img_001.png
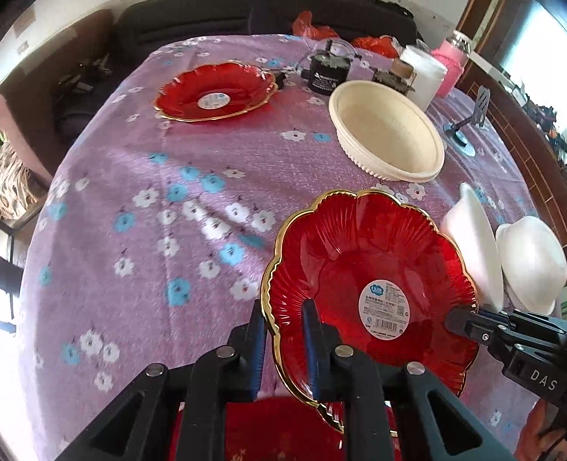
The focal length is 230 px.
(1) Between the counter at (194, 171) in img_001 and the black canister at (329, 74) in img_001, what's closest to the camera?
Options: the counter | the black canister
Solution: the counter
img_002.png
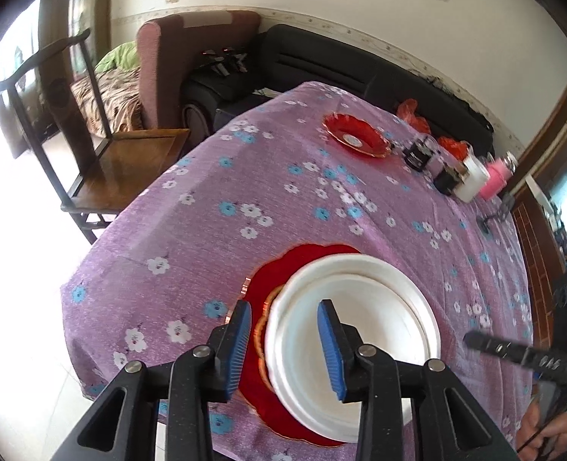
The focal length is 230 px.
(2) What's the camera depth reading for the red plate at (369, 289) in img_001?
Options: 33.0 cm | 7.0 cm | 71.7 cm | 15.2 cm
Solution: 15.2 cm
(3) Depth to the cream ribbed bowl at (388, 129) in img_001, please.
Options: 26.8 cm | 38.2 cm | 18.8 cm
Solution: 26.8 cm
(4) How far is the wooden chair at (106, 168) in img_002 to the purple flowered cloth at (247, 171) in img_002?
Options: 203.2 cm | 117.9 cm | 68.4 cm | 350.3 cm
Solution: 68.4 cm
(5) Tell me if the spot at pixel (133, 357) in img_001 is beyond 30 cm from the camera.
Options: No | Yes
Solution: No
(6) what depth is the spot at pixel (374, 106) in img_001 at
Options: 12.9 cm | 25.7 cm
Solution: 25.7 cm
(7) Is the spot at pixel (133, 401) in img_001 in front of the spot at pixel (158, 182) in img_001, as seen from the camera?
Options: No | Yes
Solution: Yes
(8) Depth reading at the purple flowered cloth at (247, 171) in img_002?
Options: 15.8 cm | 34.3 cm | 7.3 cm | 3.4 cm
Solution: 34.3 cm
